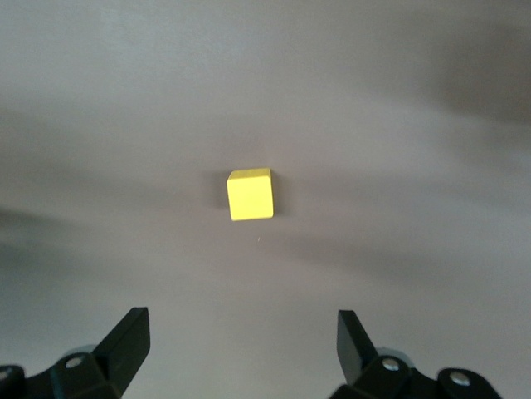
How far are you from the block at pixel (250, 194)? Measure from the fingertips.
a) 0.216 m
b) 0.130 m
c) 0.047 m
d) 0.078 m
a)
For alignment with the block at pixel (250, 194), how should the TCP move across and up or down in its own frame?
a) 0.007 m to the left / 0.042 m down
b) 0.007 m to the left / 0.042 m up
b)
